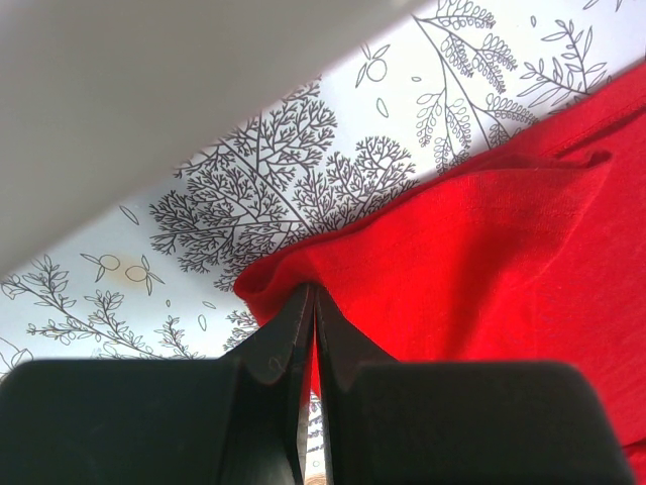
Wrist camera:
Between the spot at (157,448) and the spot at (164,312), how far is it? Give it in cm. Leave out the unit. 12.2
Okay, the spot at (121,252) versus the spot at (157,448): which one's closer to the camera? spot at (157,448)
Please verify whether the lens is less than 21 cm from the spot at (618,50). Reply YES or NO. YES.
